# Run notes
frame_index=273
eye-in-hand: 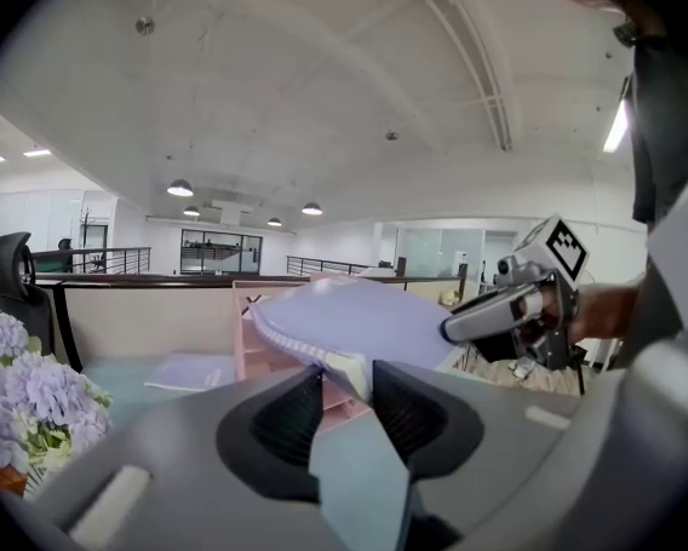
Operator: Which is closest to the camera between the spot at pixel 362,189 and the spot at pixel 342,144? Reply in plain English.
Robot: The spot at pixel 342,144 is closer.
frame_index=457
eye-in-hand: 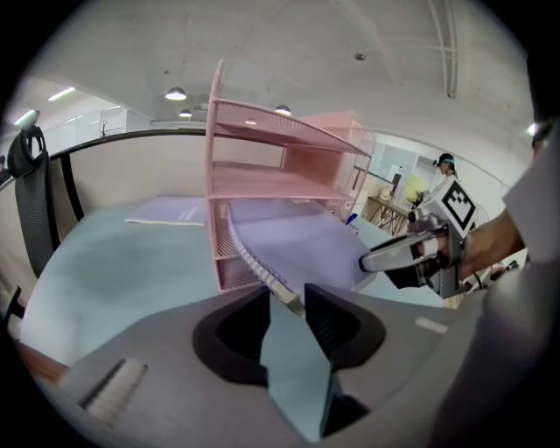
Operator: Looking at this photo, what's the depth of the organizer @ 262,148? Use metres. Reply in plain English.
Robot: Estimated at 0.43 metres.
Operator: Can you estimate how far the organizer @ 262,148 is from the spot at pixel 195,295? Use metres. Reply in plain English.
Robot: About 0.46 metres apart.
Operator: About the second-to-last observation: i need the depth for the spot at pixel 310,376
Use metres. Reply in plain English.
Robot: Looks like 0.09 metres.
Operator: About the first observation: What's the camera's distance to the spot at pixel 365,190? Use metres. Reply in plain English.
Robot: Somewhere near 4.57 metres.
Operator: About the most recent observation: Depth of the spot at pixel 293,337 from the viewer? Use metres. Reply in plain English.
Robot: It's 0.15 metres away.
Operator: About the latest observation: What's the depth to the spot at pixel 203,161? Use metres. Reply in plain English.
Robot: Around 0.43 metres.
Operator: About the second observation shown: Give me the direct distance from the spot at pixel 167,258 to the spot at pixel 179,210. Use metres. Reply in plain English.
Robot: About 0.20 metres, straight-line.
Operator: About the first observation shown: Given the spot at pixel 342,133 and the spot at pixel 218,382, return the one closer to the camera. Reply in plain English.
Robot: The closer one is the spot at pixel 218,382.
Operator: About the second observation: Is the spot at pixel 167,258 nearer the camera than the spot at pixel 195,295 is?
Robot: no
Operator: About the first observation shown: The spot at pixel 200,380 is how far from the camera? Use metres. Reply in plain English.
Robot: Close to 0.39 metres.
